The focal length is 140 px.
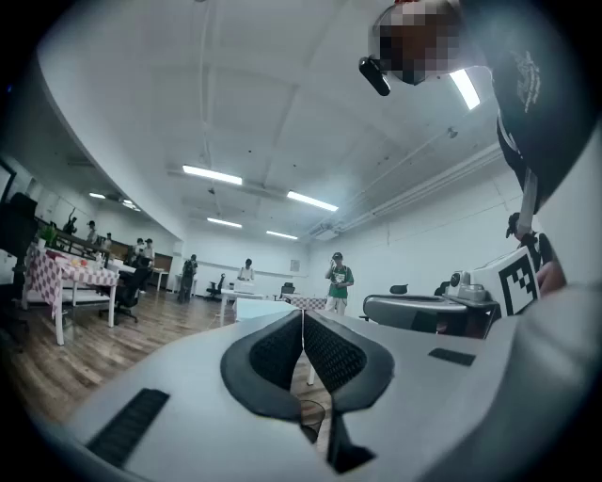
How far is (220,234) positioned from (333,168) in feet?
15.80

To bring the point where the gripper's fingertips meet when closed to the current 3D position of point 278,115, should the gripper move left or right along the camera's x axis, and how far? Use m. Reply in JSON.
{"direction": "left", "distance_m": 0.406}

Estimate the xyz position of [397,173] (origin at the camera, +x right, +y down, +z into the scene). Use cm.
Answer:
(208.1, -146.8, 258.8)

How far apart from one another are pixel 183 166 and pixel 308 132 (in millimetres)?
2399

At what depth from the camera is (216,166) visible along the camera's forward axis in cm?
300.6

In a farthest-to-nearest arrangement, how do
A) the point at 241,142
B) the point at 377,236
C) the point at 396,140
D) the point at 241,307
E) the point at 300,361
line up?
the point at 377,236
the point at 241,142
the point at 396,140
the point at 300,361
the point at 241,307

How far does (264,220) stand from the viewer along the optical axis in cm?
537.1

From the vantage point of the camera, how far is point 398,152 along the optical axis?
232.3cm

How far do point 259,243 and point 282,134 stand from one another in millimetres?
4386

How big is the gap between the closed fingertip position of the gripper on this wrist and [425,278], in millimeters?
3088

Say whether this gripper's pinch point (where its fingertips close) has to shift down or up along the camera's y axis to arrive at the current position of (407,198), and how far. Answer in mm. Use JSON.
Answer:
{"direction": "up", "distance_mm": 869}

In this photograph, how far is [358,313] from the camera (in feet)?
11.00

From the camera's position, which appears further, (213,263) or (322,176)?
(213,263)

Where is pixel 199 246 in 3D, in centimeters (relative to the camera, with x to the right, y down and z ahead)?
(-398.0, 21.1, 482.9)

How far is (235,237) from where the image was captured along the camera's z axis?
550.3cm

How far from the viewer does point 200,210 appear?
14.728 feet

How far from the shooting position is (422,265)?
2196mm

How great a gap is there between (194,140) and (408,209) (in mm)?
4868

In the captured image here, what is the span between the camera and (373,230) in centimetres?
353.8

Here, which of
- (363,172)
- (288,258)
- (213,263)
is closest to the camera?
(363,172)

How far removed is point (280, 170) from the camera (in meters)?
3.19

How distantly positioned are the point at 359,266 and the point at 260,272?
3.84m

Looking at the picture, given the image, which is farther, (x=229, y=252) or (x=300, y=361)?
(x=229, y=252)

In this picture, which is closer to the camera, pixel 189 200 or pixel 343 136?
pixel 343 136

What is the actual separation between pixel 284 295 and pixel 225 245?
10.501 ft

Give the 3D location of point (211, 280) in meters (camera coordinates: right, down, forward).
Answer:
(-3.492, 1.512, 4.805)

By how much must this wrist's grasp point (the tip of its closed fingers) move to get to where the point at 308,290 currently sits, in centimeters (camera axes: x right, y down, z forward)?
(25.7, 216.5, 600.6)
